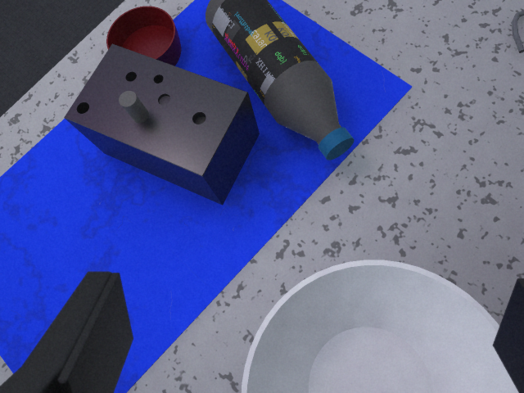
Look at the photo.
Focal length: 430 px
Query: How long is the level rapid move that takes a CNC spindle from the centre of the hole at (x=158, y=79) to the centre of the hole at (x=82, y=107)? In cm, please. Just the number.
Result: 7.2
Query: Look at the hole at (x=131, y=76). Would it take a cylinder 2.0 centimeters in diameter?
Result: No
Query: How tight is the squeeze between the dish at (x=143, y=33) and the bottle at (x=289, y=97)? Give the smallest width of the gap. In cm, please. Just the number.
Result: 3.4
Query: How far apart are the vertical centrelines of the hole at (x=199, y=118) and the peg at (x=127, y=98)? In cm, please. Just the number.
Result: 5.2
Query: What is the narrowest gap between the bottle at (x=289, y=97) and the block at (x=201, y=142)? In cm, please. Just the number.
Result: 1.5
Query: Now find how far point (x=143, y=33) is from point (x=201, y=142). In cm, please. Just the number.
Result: 21.5
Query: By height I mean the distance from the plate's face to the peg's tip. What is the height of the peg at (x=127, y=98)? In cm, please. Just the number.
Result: 2.7
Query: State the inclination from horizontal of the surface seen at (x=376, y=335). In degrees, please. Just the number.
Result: 0
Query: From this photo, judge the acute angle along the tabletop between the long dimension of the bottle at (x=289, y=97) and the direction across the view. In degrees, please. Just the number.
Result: 59
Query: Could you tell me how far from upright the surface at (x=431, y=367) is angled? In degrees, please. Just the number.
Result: 35
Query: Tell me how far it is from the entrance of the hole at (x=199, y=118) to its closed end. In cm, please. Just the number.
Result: 0.8
